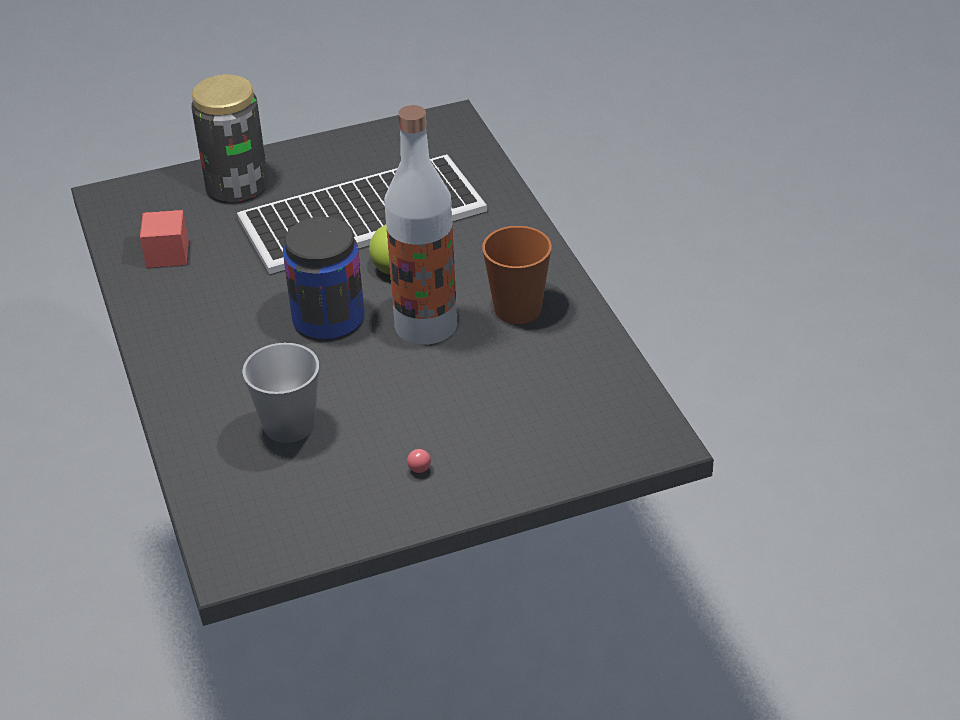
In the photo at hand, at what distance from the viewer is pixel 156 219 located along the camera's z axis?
203.1 cm

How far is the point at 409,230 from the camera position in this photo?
70.95 inches

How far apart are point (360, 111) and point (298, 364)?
2.045m

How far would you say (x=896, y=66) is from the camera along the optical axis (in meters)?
3.838

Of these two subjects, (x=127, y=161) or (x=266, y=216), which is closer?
(x=266, y=216)

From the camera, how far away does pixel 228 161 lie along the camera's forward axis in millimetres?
2090

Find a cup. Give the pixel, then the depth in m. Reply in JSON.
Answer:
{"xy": [280, 375], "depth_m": 1.809}

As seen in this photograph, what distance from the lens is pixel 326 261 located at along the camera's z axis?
1847mm

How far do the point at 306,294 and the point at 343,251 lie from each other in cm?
7.1

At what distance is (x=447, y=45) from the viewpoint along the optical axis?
3970mm

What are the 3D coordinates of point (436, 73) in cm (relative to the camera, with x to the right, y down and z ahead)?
(-10.5, -69.2, 387.3)

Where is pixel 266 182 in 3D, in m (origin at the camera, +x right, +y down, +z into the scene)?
(-0.287, -0.239, 2.154)

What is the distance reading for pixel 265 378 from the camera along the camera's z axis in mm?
1801

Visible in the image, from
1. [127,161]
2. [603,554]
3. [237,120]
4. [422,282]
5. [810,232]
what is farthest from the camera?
[127,161]

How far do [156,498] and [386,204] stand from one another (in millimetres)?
1202

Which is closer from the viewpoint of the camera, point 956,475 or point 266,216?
point 266,216

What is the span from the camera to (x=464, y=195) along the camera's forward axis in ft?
6.931

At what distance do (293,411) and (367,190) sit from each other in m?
0.467
